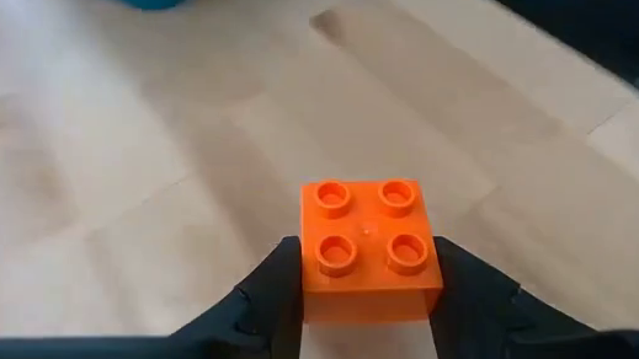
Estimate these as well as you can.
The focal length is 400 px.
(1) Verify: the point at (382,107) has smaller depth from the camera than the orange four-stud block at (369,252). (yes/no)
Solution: no
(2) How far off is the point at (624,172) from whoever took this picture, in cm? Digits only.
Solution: 15.9
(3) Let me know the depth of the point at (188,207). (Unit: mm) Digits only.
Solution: 153
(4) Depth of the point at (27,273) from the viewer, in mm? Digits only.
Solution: 140
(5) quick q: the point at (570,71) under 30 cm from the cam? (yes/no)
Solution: yes
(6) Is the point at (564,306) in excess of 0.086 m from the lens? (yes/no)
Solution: yes
